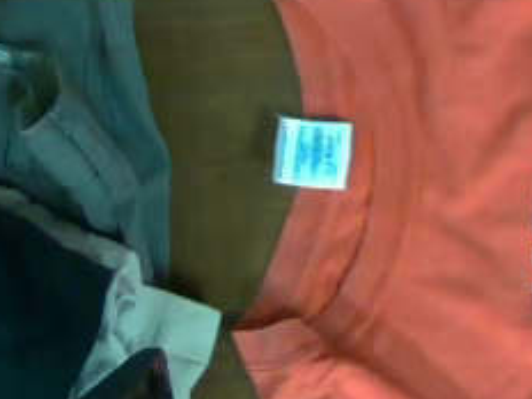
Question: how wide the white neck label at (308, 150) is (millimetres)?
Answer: About 39 millimetres, judging by the image.

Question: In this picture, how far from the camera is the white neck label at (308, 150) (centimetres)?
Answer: That's 38.0 centimetres.

